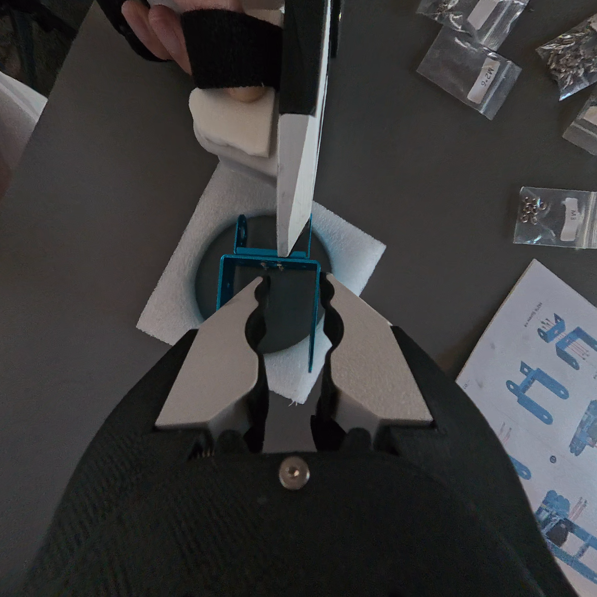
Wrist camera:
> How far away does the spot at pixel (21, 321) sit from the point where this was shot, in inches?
Approximately 6.3 inches.
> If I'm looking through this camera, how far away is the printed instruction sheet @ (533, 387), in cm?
About 18.3 centimetres.
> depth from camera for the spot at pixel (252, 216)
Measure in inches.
6.5 inches or so.
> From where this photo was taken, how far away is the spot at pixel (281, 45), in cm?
It's 9.7 centimetres away.
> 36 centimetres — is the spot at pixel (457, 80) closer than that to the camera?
Yes.
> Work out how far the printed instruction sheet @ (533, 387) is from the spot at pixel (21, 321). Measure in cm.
About 35.3 centimetres, straight-line.
